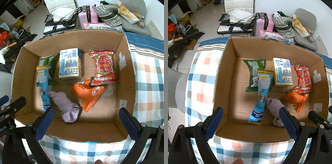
The vector from the rolled lilac cloth at pixel (x=66, y=108) to the open cardboard box at pixel (x=127, y=70) has a length of 18.1 cm.
Seen from the camera, the orange packet at pixel (x=89, y=94) lies at a depth of 18.3 cm.
The distance between the lens and the open cardboard box at pixel (x=127, y=70) is 15.4 cm.
The z-distance from the camera to the green packet at pixel (x=51, y=62) is 23.9 cm.
